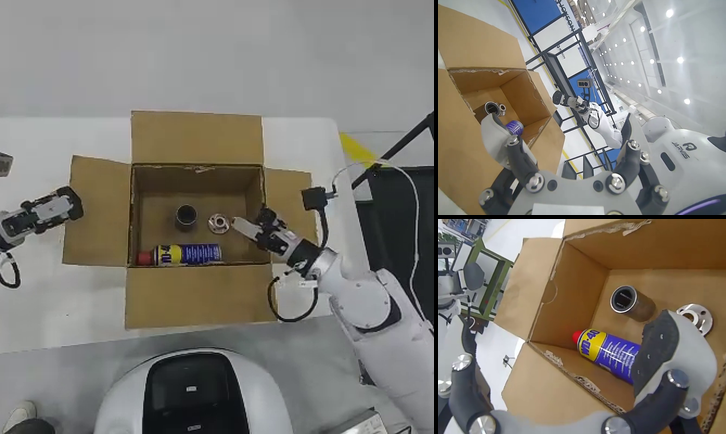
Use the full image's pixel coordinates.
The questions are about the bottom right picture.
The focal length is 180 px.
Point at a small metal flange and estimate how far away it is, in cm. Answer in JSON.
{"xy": [697, 316], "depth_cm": 26.6}
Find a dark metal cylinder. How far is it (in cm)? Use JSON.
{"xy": [633, 302], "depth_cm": 30.3}
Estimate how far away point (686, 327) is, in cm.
8.1
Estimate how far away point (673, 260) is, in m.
0.30
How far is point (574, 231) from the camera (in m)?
0.34
